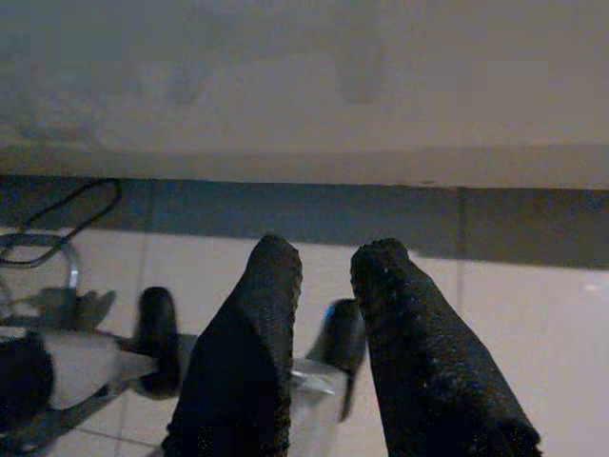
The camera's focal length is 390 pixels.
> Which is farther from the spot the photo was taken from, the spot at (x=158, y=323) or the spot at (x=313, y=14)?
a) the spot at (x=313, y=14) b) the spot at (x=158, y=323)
b)
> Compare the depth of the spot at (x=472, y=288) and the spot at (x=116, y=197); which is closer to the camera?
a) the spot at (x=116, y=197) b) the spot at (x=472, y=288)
b)
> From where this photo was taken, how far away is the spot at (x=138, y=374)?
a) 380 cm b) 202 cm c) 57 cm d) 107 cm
c)
